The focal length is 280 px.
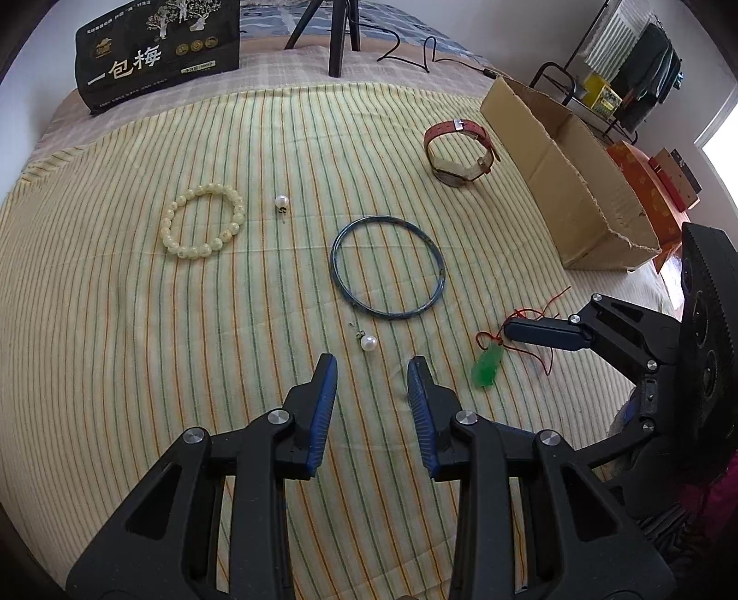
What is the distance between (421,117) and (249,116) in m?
0.175

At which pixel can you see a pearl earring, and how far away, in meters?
[369, 343], 0.145 meters

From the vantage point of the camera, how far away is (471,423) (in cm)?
7.3

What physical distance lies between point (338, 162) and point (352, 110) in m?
0.088

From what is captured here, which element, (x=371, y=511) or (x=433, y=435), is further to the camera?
(x=371, y=511)

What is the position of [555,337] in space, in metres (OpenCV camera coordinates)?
(0.113, 0.028, 0.146)

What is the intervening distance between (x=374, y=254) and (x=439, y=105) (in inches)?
9.69

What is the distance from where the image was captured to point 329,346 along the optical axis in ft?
0.471

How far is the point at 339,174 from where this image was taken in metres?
0.194

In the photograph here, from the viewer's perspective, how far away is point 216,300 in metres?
0.138

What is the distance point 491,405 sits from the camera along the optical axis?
14.9cm

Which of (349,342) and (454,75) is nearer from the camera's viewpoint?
(349,342)

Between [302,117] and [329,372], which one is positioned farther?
[302,117]

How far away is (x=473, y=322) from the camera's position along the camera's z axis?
16.8 cm

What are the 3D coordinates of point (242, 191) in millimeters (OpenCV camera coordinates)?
(-86, -67, 171)

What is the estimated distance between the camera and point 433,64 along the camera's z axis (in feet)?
1.238

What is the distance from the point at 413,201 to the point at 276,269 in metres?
0.108

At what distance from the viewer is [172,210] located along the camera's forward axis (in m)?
0.150
